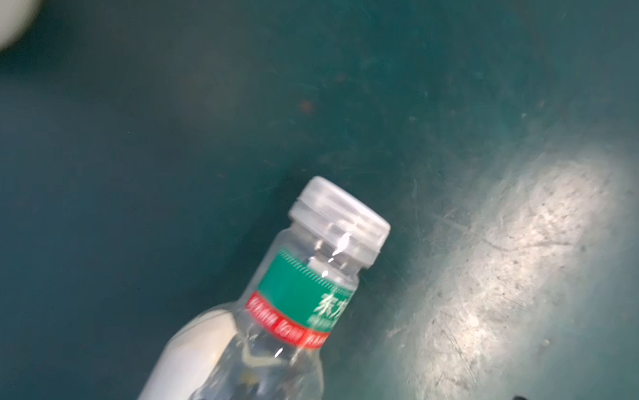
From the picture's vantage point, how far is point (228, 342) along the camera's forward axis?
5.02 inches

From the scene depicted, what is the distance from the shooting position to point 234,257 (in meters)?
0.173

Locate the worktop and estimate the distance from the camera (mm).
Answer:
(547, 67), 138 mm

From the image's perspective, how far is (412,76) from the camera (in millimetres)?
150

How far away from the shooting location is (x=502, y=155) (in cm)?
14.4

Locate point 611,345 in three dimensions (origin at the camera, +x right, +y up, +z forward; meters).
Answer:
(0.149, -0.069, 0.138)

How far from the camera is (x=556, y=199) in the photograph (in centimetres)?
14.0

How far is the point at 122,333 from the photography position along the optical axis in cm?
18.9

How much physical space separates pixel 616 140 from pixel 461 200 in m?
0.075

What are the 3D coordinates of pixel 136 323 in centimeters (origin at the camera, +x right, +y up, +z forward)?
(-10.1, -6.5, 18.7)

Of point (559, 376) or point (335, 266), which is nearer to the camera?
point (335, 266)

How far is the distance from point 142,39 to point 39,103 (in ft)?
0.211

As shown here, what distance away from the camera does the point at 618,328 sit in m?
0.137

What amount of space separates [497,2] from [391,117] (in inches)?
2.61

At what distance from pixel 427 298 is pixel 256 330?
8.5 cm

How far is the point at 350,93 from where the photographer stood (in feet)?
0.514

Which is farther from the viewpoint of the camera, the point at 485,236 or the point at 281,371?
the point at 485,236
